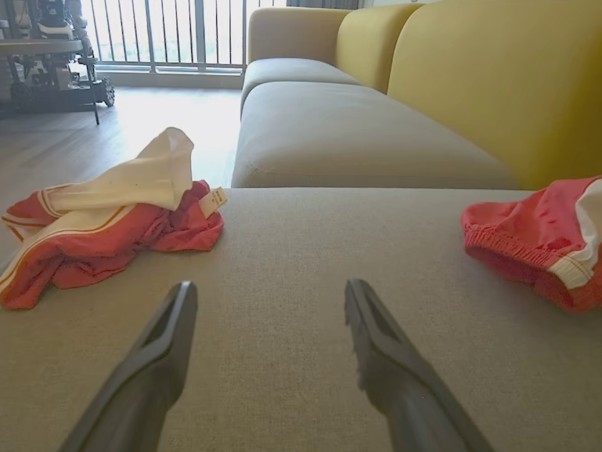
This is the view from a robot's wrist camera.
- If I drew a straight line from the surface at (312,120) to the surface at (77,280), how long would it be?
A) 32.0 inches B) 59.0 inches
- A
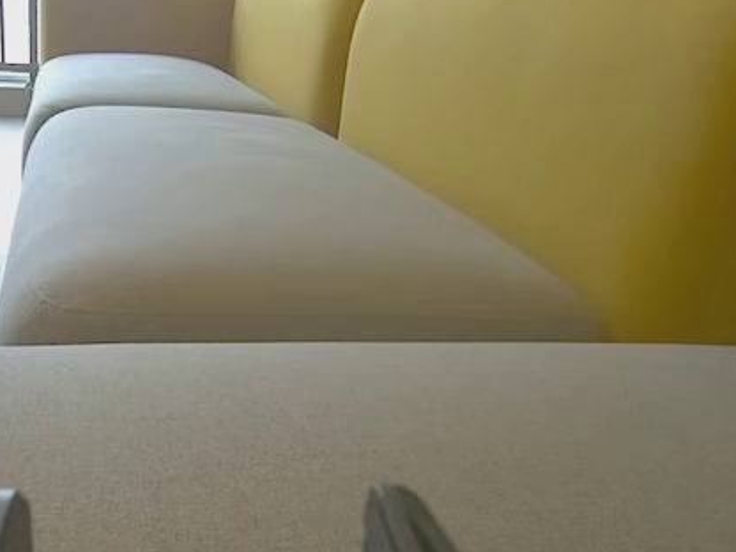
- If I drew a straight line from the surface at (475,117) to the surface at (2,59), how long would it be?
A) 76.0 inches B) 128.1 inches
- B
